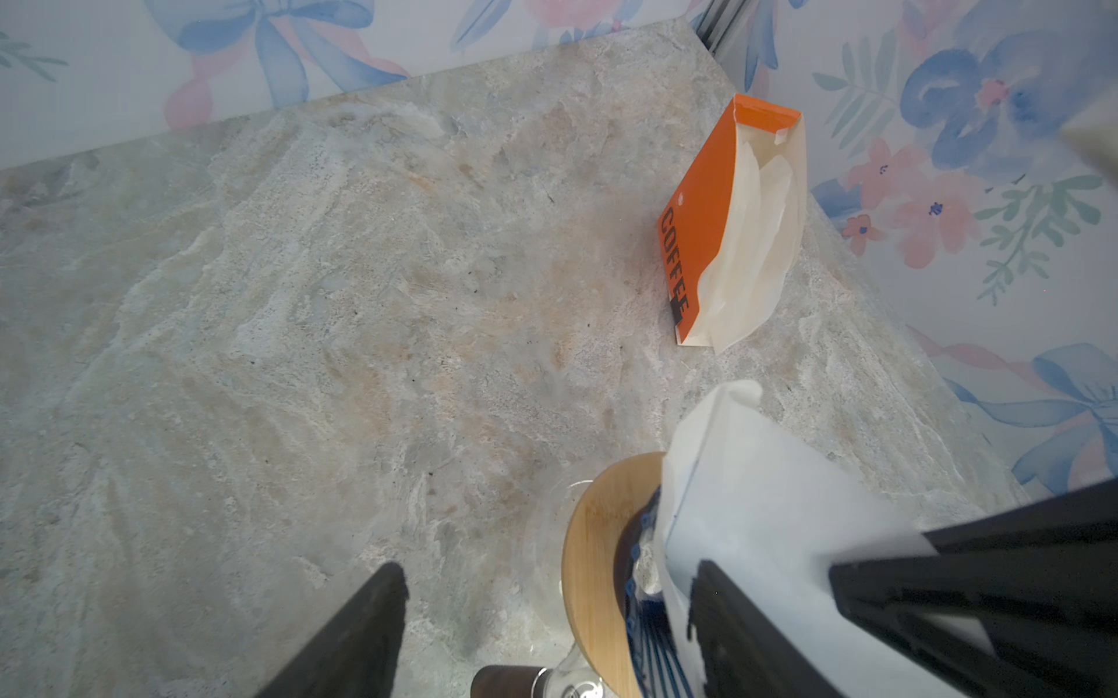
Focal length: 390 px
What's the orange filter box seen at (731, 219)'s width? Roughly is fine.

12 cm

